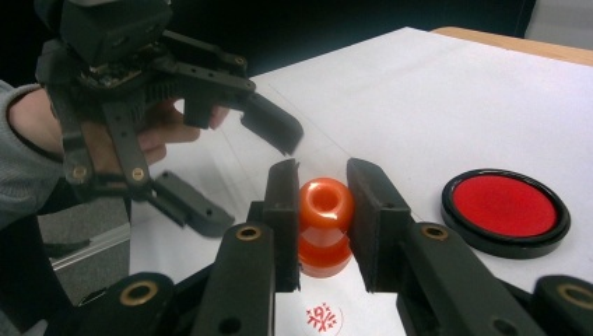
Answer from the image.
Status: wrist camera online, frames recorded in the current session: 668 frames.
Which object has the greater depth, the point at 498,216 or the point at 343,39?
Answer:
The point at 343,39
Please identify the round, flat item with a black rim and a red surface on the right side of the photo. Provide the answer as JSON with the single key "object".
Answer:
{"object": "ink pad"}
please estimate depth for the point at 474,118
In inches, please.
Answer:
11.6 in
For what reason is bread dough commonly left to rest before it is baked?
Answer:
Bread dough is left to rest so that the yeast can produce gas and make it rise.
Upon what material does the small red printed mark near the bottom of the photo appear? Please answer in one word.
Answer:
Paper
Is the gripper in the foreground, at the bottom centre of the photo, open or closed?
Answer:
Closed around an orange object
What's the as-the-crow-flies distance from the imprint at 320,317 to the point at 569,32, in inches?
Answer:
67.6 in
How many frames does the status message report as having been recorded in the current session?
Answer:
The status message reports that 668 frames have been recorded.
